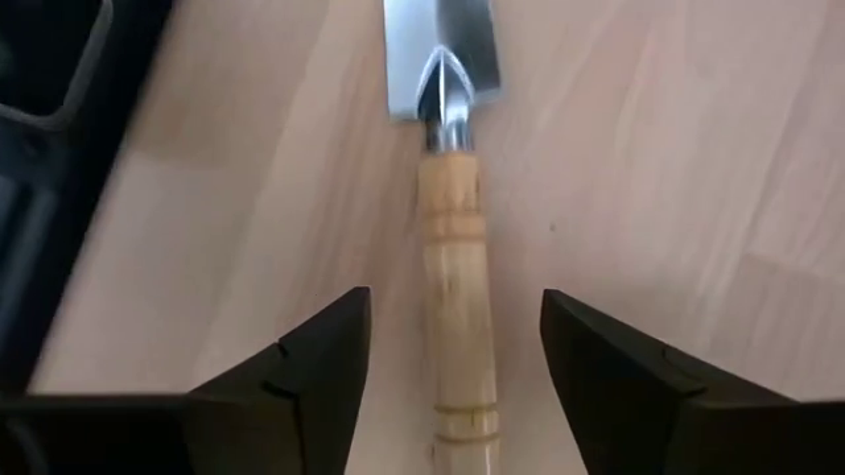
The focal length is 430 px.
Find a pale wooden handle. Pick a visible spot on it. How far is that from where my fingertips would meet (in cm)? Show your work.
Where the fingertips would meet: at (462, 308), depth: about 10.9 cm
Pale wooden handle: at (450, 180), depth: about 11.3 cm
Forward = object depth - fingertip depth = 11.3 - 10.9 = 0.4 cm
Right of the fingertips: about -0.3 cm
Down from the fingertips: about -3.3 cm
Total distance = sqrt(forward^2 + right^2 + down^2) = sqrt(0.4^2 + (-0.3)^2 + (-3.3)^2) = 3.3 cm
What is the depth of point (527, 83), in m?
0.127
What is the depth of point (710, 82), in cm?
12.4
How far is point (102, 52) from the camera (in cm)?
11.9
